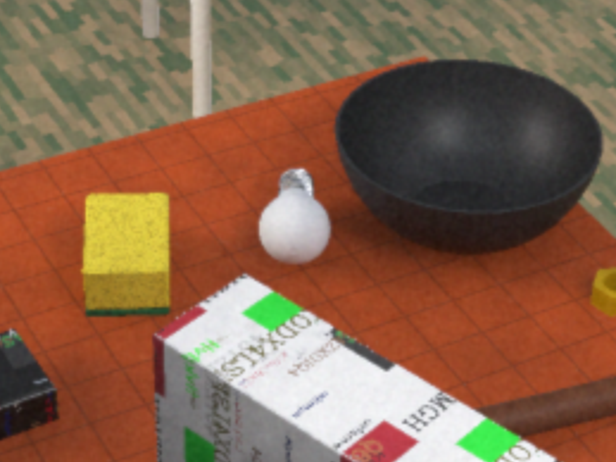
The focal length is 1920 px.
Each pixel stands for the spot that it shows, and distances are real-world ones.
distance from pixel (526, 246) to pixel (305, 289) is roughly 0.17 meters
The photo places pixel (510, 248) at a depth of 1.37 meters.
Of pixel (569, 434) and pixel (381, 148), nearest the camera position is pixel (569, 434).
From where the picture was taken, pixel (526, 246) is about 1.40 meters away.
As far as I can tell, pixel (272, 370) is 0.86 meters from the camera.
